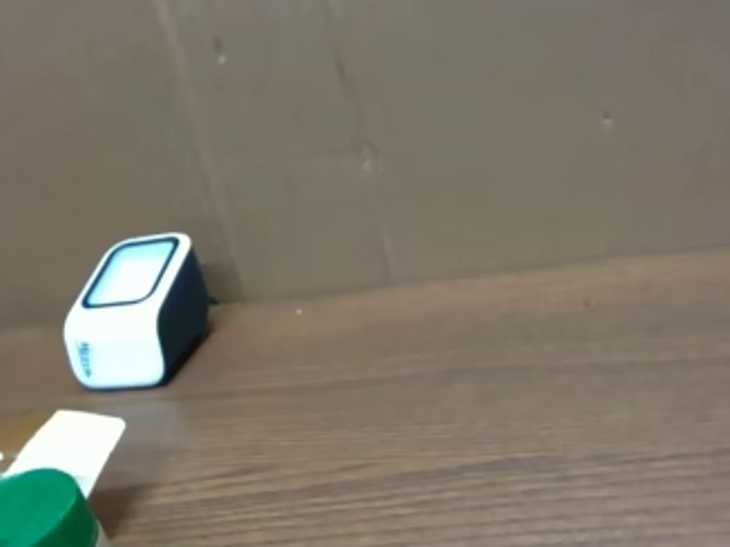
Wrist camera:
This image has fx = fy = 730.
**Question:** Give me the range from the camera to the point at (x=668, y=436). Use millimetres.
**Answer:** 387 millimetres.

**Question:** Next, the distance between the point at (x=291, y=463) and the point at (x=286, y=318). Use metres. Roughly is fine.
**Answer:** 0.22 metres.

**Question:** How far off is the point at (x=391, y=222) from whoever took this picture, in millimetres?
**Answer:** 638 millimetres.

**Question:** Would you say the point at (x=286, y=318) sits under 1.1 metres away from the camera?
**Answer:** Yes.

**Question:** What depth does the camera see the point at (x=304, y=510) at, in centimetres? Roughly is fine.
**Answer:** 39 centimetres.

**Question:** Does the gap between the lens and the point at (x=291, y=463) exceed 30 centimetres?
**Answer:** Yes.

